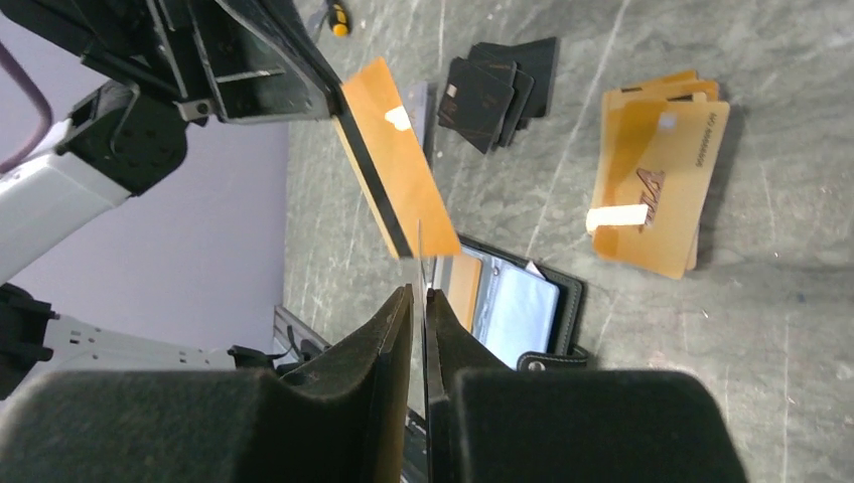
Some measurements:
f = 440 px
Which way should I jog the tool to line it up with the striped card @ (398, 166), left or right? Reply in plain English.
The lateral correction needed for the striped card @ (398, 166) is to the left.
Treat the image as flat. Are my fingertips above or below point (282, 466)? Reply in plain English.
The fingertips appear above point (282, 466) in the image.
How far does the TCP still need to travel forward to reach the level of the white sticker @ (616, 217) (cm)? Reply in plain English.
Depth-wise, along the approach, the white sticker @ (616, 217) lies in front of the fingers by 8.4cm.
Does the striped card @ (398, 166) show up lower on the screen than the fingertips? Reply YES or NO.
NO.
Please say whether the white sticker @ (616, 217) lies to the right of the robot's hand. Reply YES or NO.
YES
